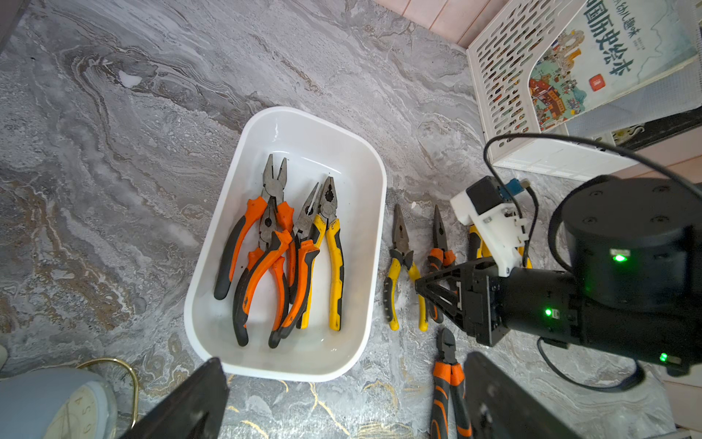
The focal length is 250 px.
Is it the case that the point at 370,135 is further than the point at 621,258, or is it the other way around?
the point at 370,135

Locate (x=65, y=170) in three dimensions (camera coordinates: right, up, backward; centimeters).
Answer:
(-27.0, 4.9, -23.7)

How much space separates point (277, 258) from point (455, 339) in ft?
0.872

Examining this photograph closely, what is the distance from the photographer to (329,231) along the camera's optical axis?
11.73 inches

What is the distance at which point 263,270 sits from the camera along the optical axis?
0.845 ft

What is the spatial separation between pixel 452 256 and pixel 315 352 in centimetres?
22.5

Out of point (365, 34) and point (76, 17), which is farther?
point (365, 34)

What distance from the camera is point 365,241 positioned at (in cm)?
29.8

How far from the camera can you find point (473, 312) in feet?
0.731

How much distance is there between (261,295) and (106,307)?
0.134m

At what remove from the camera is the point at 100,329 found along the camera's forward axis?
218 mm

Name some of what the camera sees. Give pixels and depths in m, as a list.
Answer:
- storage box [302, 117]: 0.272 m
- grey-blue clock [57, 403]: 0.150 m

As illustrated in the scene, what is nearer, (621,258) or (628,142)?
(621,258)

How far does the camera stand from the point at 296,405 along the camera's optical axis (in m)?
0.257

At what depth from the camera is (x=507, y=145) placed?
43.6 cm

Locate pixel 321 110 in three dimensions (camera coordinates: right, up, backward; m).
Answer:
(-0.034, 0.156, -0.358)

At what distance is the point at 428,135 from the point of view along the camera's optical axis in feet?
1.384

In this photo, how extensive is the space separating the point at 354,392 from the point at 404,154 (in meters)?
0.317
